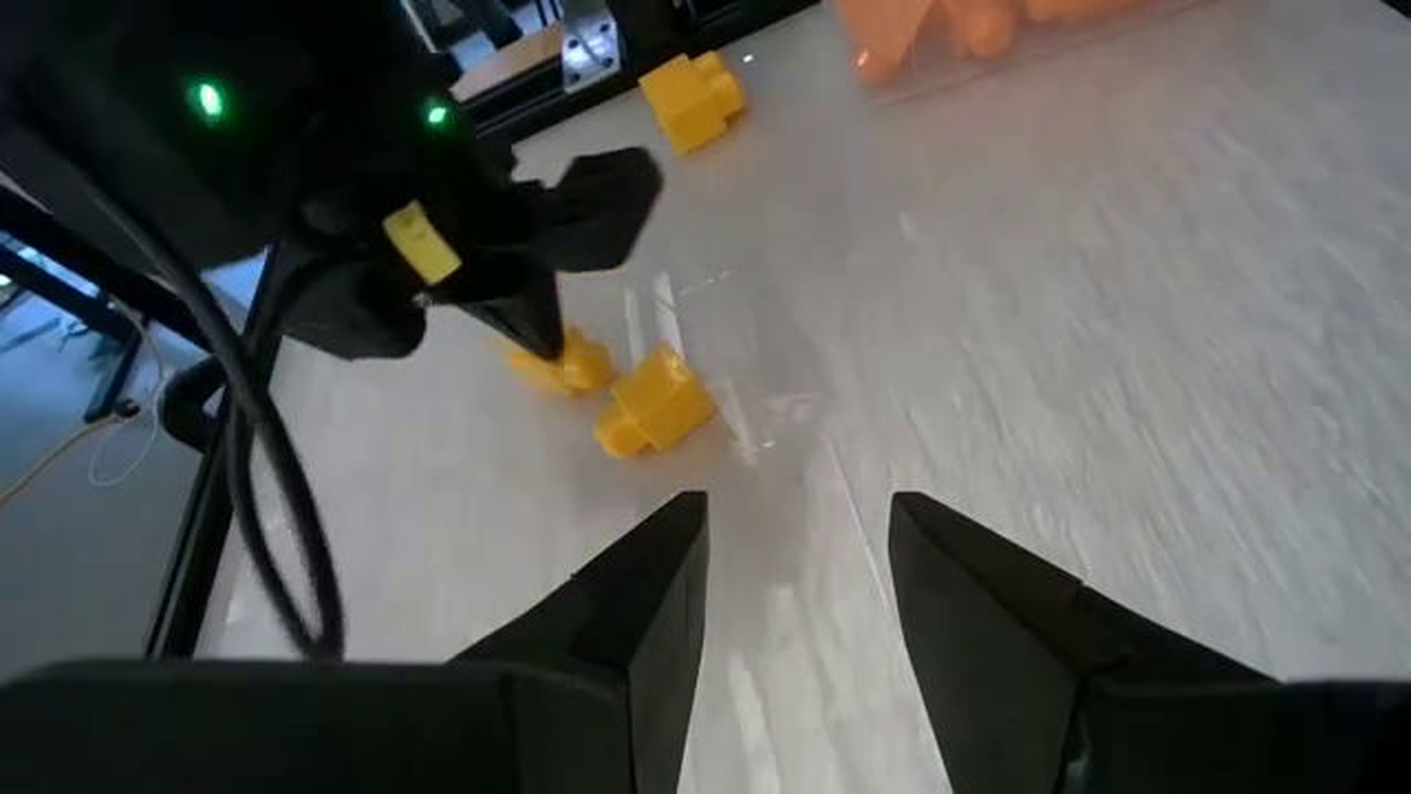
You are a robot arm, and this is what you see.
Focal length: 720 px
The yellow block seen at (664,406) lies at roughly 13.5 in from the camera.
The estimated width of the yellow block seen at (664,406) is 1.6 in.
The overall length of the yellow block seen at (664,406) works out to 2.2 in.
